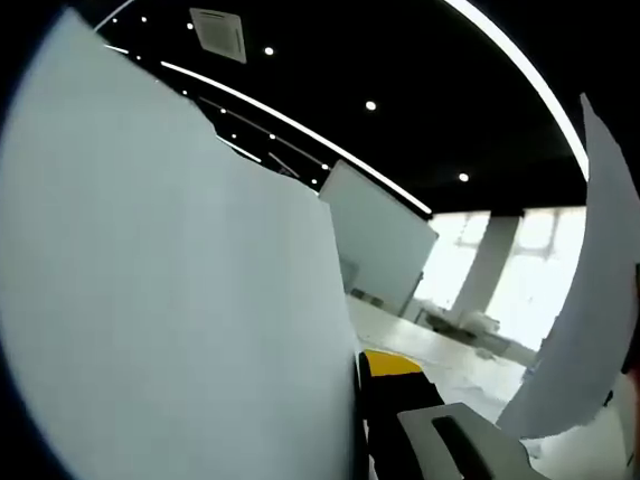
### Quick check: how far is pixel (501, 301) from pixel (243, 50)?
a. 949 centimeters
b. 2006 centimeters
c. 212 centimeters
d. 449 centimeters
d.

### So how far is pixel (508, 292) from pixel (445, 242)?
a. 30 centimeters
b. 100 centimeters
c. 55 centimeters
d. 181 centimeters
d.

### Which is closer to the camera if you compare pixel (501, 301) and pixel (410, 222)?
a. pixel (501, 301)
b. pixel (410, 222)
b.

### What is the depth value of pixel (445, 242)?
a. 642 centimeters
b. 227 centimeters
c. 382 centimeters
c.

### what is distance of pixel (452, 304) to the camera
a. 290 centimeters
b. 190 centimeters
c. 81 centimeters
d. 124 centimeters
a.

